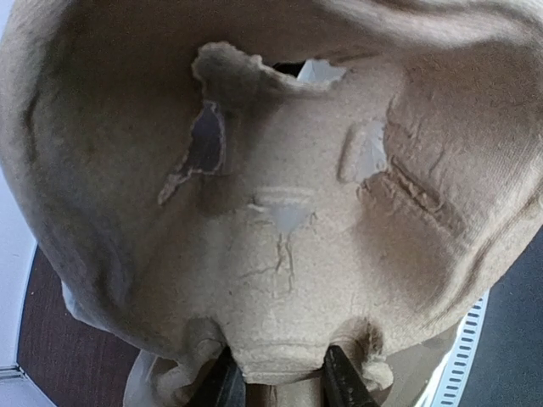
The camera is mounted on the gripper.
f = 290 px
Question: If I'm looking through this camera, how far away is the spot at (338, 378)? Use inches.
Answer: 2.8

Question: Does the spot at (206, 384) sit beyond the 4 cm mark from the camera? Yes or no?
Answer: yes

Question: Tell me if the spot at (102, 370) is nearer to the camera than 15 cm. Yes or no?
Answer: no

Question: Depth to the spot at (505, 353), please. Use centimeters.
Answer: 26.7

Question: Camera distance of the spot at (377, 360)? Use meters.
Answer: 0.076

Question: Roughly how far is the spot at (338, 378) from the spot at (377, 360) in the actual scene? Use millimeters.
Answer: 15

